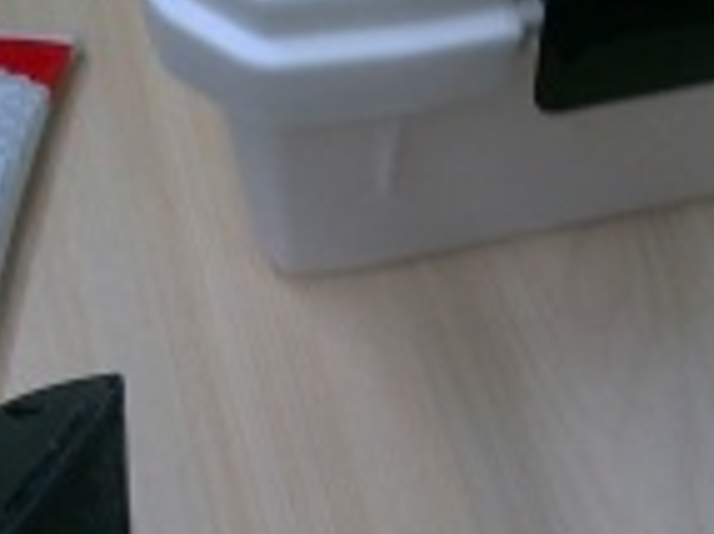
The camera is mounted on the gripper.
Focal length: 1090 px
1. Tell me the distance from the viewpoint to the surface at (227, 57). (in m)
The distance from the camera to the surface at (227, 57) is 0.170 m.
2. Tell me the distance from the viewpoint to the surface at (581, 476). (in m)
The distance from the camera to the surface at (581, 476) is 0.284 m.
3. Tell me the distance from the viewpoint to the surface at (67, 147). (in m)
The distance from the camera to the surface at (67, 147) is 0.311 m.
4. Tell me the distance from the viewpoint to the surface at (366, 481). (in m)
The distance from the camera to the surface at (366, 481) is 0.281 m.
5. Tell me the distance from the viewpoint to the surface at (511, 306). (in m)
The distance from the camera to the surface at (511, 306) is 0.300 m.
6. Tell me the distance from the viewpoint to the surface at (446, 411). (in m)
The distance from the camera to the surface at (446, 411) is 0.289 m.
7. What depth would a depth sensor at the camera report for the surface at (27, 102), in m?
The surface at (27, 102) sits 0.300 m from the camera.
